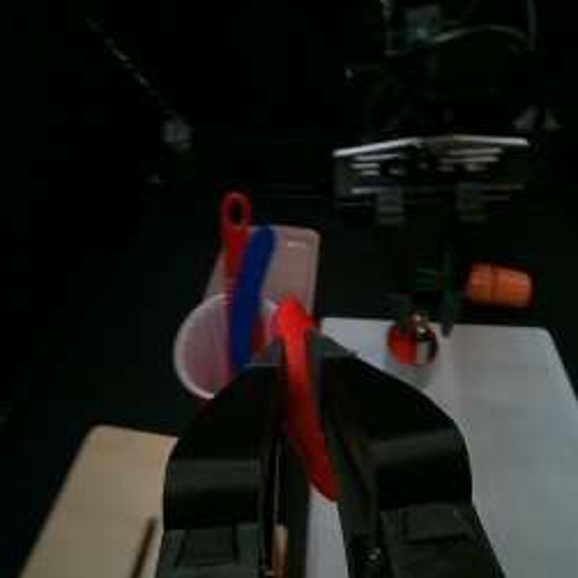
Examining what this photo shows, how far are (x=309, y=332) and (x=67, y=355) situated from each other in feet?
1.753

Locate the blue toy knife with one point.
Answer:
[256,272]

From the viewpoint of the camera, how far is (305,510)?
1.223ft

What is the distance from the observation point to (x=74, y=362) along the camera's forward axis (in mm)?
531

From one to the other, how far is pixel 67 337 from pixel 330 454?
0.568 meters

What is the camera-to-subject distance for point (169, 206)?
76.3cm

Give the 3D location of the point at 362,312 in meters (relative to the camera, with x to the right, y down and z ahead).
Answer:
(0.108, 0.025, 0.530)

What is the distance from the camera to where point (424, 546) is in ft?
0.217

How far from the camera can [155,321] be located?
1.845 feet

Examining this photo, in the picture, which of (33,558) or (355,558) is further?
(33,558)

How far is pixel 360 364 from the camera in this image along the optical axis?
0.108m

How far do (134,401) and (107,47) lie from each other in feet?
1.542

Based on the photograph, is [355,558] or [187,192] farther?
[187,192]

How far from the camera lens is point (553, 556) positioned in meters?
0.325

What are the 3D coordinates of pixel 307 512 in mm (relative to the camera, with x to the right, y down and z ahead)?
(19, 174, 372)

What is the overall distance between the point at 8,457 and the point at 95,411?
0.352ft

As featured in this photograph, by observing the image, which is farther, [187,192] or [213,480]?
[187,192]

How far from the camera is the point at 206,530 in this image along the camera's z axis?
0.070 metres
